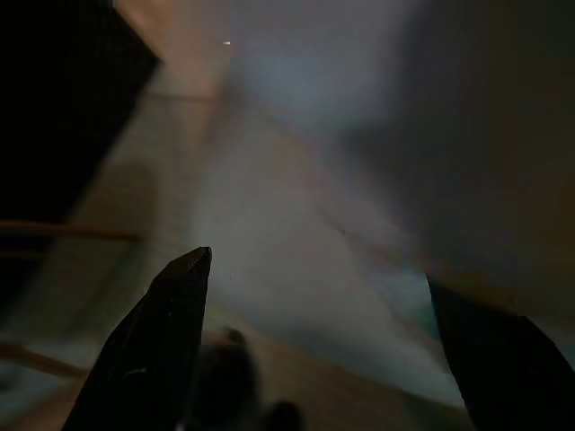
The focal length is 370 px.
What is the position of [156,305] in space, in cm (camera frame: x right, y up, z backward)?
(-2.9, -2.1, -7.9)

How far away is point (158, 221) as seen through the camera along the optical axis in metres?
0.831

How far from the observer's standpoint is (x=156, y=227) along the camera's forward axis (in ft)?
2.709

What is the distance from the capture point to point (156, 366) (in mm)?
70

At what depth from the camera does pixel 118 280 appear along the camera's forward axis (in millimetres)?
810

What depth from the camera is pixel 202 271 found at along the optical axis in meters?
0.107

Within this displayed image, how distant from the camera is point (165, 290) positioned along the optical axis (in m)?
0.084

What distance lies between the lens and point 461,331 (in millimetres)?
85

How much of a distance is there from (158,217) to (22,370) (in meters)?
0.474

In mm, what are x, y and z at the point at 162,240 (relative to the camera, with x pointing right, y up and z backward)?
(-281, -65, -807)

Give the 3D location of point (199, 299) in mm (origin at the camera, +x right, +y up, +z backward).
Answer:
(-24, -24, -99)

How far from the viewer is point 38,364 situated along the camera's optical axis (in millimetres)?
776

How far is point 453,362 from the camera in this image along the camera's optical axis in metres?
0.090
